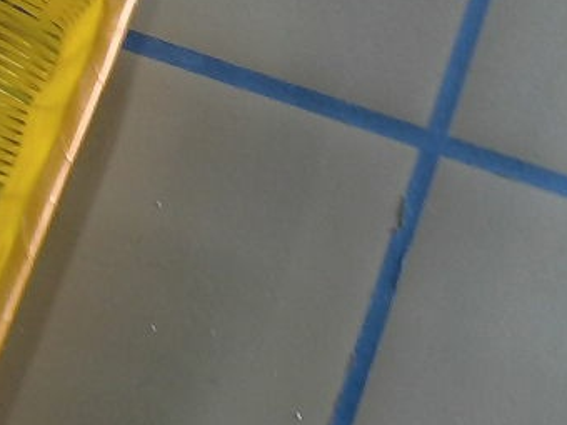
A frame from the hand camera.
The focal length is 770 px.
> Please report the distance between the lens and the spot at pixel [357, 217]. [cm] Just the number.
36.0
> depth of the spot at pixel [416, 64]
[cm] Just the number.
36.7
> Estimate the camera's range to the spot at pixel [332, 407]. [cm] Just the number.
35.4
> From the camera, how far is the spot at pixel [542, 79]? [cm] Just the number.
37.0
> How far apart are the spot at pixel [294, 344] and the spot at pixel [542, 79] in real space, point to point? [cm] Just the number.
17.0
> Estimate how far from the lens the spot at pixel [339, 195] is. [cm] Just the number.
36.0
